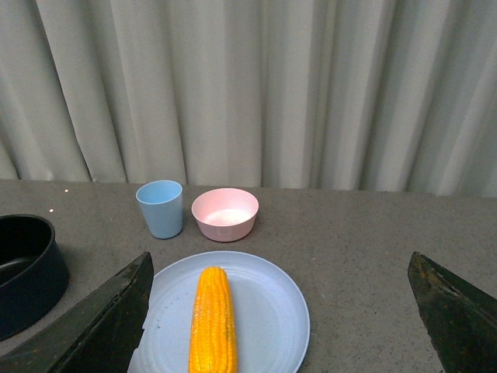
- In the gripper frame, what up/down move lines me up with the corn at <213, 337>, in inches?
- 9.0 inches down
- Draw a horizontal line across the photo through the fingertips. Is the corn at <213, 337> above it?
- no
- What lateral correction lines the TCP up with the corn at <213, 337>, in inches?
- 1.8 inches to the left
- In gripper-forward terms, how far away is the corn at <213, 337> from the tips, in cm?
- 12.8 centimetres
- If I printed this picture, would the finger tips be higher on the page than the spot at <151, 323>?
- yes
